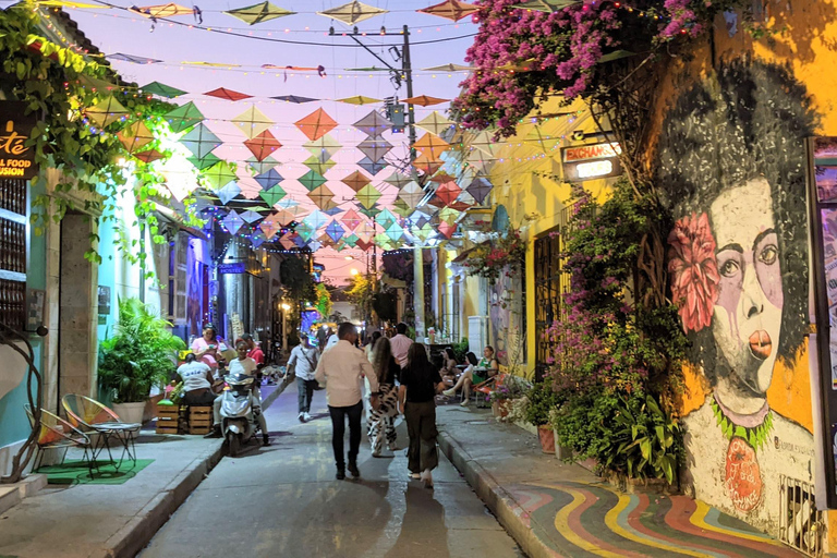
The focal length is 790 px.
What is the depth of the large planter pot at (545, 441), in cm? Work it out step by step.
Edge pixels: (545, 425), (548, 454)
True span: about 41.4 cm
Apparent span = sqrt((548 - 545)^2 + (454 - 425)^2) = 29 px
Distance = focal length * true span / apparent span = 790 * 41.4 / 29 = 1127.8 cm
